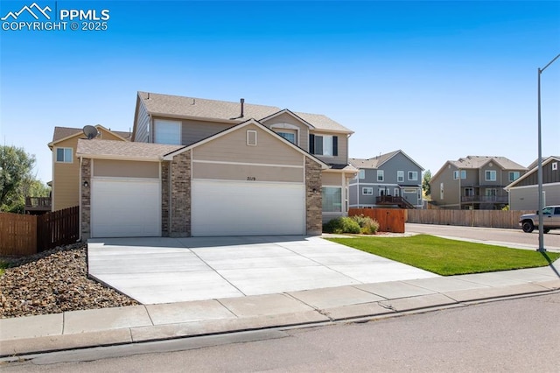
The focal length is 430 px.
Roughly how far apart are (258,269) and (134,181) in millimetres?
8989

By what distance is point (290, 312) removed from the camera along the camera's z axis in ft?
27.8

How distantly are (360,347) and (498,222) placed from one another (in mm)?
38712

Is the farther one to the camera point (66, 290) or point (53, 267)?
point (53, 267)

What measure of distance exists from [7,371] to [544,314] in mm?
9309

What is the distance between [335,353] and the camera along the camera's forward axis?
620cm

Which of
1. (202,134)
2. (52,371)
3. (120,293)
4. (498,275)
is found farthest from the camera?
(202,134)

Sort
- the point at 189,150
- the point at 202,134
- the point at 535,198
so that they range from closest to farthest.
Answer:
the point at 189,150, the point at 202,134, the point at 535,198

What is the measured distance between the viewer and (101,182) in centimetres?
1845

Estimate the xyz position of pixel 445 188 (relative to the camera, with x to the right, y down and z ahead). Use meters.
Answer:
(26.30, 0.35, 67.56)

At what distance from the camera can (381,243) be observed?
62.2 feet

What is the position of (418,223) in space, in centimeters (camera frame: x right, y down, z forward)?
(1574, 422, 4834)

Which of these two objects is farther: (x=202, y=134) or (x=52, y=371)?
(x=202, y=134)

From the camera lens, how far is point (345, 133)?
29.3 metres

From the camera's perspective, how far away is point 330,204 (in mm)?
25953

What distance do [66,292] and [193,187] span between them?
10.2 m

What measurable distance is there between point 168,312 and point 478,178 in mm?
63673

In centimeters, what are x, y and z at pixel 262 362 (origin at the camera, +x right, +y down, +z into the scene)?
(-25, 242, 584)

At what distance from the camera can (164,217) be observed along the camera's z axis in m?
19.5

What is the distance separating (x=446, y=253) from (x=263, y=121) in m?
13.7

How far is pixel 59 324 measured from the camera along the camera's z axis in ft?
24.6

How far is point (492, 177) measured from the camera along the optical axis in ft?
209

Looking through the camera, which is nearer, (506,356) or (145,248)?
(506,356)
